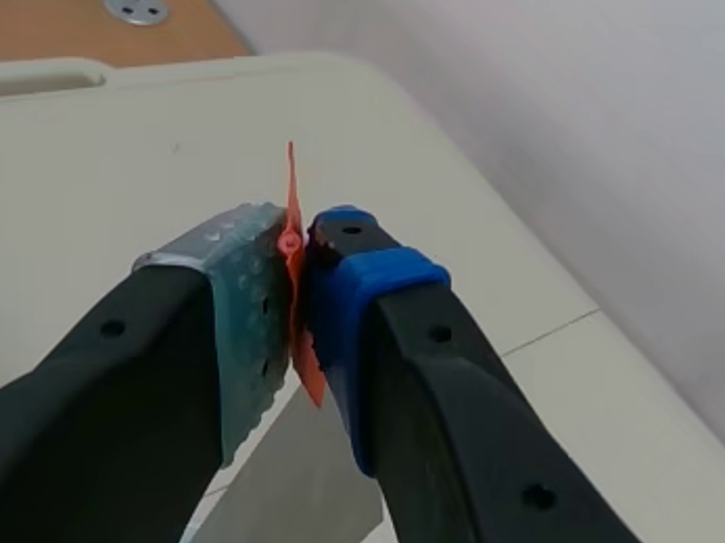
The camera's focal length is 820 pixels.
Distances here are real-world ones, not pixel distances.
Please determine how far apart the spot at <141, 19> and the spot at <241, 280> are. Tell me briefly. Around 87.2cm, point to point.
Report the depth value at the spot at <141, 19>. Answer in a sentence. That's 90.3cm.
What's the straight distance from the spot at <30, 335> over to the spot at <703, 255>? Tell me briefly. ~47.3cm
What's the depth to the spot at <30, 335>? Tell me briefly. Somewhere near 37.0cm.
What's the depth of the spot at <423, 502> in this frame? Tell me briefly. Estimated at 8.2cm.
